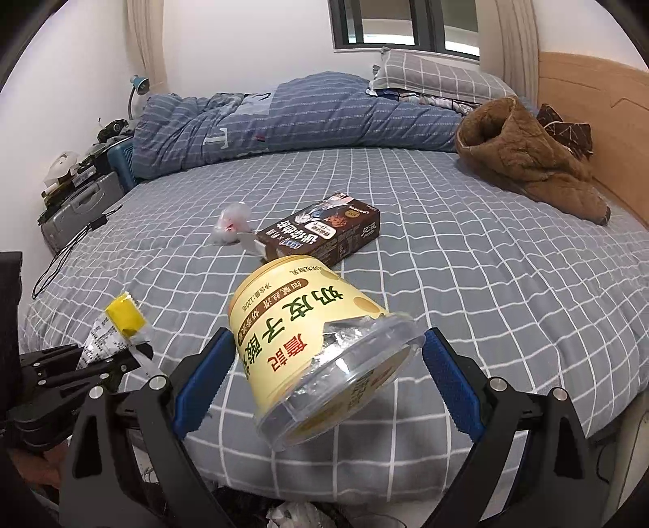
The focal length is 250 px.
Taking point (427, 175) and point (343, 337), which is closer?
point (343, 337)

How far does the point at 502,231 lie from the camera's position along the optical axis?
0.350m

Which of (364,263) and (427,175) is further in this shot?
(427,175)

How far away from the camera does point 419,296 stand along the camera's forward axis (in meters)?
0.272

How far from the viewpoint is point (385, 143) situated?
81.6cm

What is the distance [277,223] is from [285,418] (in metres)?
0.290

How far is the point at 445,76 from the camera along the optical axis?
69.5 cm

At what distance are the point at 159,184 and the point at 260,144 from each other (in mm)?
464

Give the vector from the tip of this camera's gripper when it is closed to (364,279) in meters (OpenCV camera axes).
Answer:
(0.040, -0.019, 0.170)

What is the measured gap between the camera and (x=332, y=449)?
156 millimetres

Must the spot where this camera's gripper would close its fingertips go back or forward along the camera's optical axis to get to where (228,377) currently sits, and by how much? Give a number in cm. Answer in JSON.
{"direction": "forward", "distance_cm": 7.3}

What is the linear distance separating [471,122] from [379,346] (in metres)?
0.717

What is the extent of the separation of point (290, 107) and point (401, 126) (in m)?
0.403

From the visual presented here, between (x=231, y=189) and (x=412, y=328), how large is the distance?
2.154 ft

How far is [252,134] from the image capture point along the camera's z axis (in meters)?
0.819

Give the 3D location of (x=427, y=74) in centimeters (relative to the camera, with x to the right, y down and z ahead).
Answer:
(37.4, -73.3, 70.7)

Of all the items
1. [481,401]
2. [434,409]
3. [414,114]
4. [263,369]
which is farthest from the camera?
[414,114]

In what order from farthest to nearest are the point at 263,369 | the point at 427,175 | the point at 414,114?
the point at 414,114 > the point at 427,175 > the point at 263,369

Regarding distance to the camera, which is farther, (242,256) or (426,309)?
(242,256)

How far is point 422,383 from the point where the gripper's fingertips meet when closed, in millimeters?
118

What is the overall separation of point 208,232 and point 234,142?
0.599 m

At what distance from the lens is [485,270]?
0.963ft

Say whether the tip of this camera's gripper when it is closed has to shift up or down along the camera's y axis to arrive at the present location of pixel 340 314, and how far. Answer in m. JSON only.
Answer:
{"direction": "up", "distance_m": 0.018}

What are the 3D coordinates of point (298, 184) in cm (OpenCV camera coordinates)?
(-7.9, -19.9, 59.6)

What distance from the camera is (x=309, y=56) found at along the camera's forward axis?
35.81 inches

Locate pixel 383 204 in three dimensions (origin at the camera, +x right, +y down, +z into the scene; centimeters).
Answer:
(10.0, -11.4, 45.7)

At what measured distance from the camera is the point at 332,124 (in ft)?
2.567
